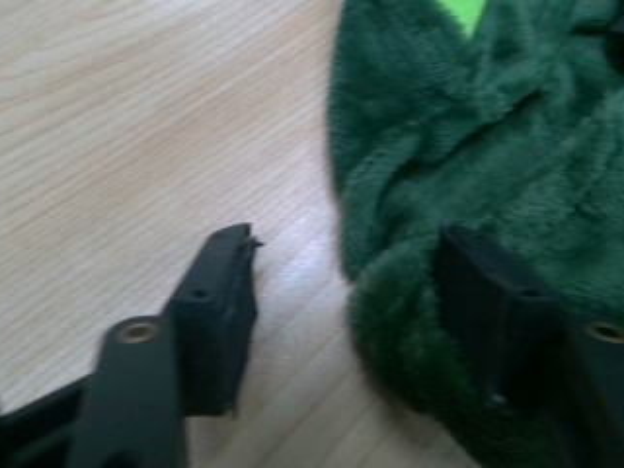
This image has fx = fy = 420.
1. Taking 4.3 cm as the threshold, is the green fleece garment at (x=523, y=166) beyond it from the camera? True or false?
true
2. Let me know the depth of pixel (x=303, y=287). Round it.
roughly 11 cm
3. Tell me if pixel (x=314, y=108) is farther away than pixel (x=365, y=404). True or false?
true
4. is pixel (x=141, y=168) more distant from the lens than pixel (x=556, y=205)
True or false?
true
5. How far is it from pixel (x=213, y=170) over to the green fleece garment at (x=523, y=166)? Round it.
roughly 8 cm
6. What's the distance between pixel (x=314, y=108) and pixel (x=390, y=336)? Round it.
roughly 7 cm
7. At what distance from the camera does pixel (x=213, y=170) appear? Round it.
roughly 12 cm
